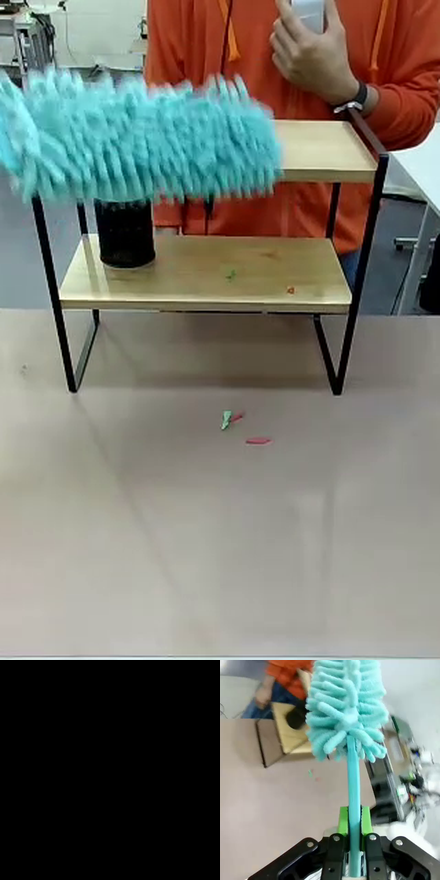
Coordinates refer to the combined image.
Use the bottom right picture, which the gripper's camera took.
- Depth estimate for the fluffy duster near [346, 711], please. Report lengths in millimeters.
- 129 mm
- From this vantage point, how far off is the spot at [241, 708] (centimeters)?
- 147.4 cm
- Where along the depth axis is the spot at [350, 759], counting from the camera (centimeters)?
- 13.6 cm
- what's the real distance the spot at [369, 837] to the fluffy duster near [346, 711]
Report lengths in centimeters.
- 9.6 cm
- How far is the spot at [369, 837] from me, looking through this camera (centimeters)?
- 9.9 cm
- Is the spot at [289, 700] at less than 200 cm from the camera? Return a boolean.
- True
